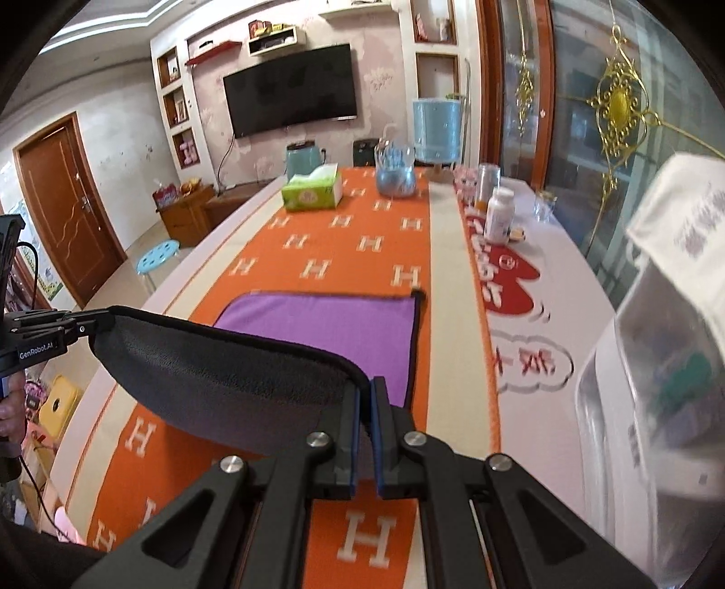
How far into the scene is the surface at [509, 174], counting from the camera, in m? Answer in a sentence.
The distance from the camera to the surface at [509, 174] is 1.15 metres.
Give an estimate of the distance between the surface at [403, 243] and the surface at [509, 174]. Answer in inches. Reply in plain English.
Straight-line distance, the surface at [403, 243] to the surface at [509, 174]: 43 inches.
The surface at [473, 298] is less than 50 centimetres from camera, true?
yes
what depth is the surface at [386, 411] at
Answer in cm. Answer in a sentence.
From the viewpoint of this photo, the surface at [386, 411] is 9 centimetres away.
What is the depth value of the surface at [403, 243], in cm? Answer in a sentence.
The camera sees the surface at [403, 243] at a depth of 49 centimetres.
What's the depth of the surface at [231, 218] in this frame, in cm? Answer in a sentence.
From the viewpoint of this photo, the surface at [231, 218] is 68 centimetres away.
